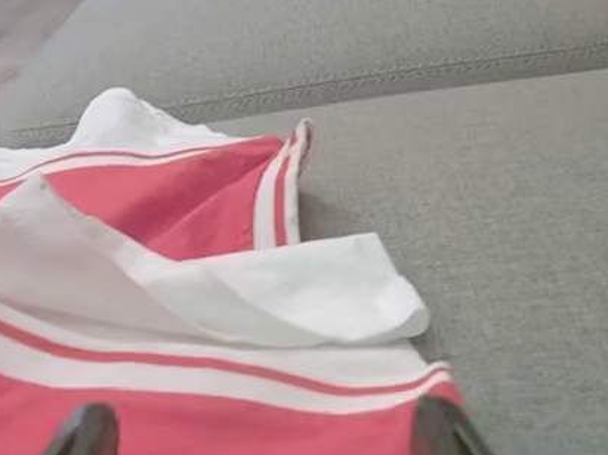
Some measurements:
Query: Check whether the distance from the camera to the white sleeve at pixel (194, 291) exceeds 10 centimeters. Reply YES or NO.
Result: YES
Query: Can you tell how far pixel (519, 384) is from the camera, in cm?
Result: Pixel (519, 384) sits about 18.5 centimeters away.
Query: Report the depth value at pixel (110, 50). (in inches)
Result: About 24.8 inches.
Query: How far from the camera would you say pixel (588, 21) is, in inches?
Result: Its depth is about 22.9 inches.
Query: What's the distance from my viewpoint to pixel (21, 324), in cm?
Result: Depth: 19.1 centimeters.
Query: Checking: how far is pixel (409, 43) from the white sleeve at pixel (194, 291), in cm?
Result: Roughly 42.2 centimeters.
